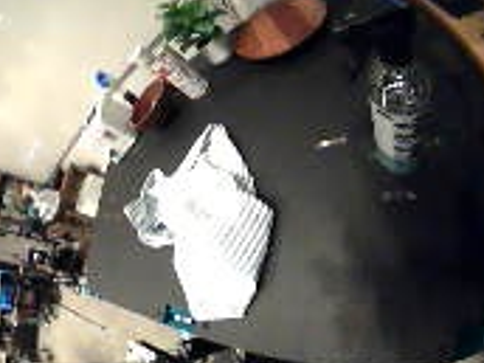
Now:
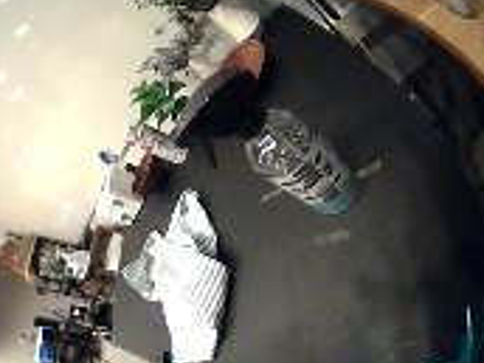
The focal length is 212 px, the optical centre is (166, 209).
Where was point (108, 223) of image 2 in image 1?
[82, 162]
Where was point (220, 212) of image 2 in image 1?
[255, 152]
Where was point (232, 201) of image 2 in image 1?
[274, 142]
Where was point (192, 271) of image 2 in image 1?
[235, 212]
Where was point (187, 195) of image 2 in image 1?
[213, 129]
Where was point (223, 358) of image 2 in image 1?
[257, 315]
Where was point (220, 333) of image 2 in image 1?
[257, 286]
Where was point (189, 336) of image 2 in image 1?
[213, 289]
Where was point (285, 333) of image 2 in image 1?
[343, 288]
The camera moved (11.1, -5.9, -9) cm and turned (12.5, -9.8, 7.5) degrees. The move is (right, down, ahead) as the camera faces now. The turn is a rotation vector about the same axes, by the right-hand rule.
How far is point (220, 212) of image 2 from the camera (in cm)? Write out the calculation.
Same point in image 1: (255, 152)
Lens distortion: too large to triangulate
Depth by eye: about 45.5 cm
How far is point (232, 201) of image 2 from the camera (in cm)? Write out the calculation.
Same point in image 1: (274, 142)
Lens distortion: too large to triangulate
Depth by eye: about 43.2 cm
